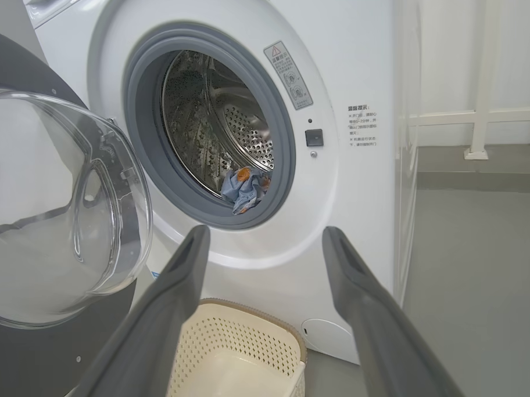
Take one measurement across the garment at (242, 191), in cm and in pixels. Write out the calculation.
Real span: about 10.0 cm
Endpoints: (234, 214), (252, 167)
Span in the image = sqrt((252 - 234)^2 + (214 - 167)^2) = 50 px
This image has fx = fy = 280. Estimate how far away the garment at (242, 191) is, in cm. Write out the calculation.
Distance from the camera = focal length * real span / span in the image = 280 * 10.0 / 50 = 56.0 cm
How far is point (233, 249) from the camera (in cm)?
56.6
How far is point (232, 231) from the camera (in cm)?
54.7
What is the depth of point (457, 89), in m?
1.03
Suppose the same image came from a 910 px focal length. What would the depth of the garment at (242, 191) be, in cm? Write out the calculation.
Distance from the camera = focal length * real span / span in the image = 910 * 10.0 / 50 = 182.0 cm
